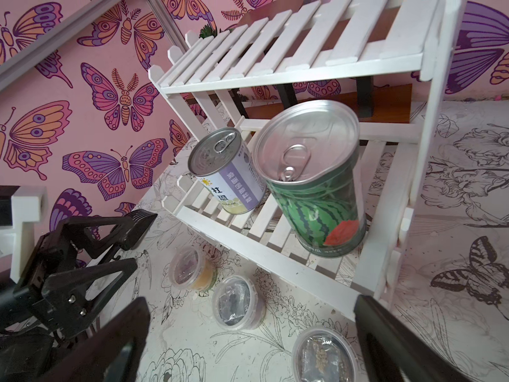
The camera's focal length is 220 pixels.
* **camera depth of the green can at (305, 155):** 14.5 centimeters
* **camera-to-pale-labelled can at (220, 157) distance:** 25.1 centimeters
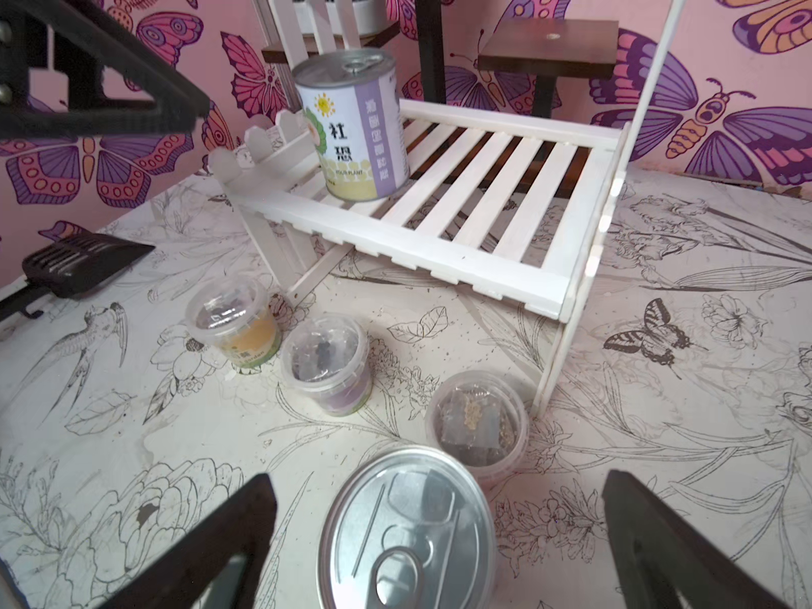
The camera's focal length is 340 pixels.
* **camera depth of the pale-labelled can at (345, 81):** 22.4 centimeters
